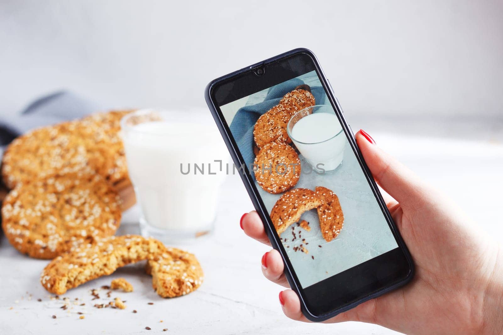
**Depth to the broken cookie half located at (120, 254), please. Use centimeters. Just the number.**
48.4

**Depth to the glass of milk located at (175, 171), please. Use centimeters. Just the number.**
52.6

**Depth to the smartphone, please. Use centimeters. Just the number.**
42.0

